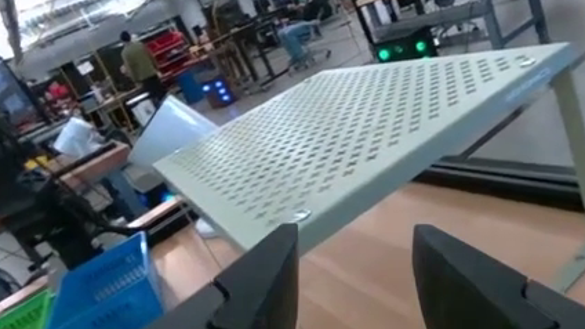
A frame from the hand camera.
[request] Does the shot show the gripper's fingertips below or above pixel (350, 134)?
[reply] below
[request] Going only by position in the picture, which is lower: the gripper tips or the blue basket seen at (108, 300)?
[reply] the blue basket seen at (108, 300)
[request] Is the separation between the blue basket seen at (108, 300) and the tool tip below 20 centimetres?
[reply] nope
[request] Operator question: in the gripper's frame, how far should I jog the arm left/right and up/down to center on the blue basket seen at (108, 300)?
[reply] 22.8 centimetres left, 23.3 centimetres down
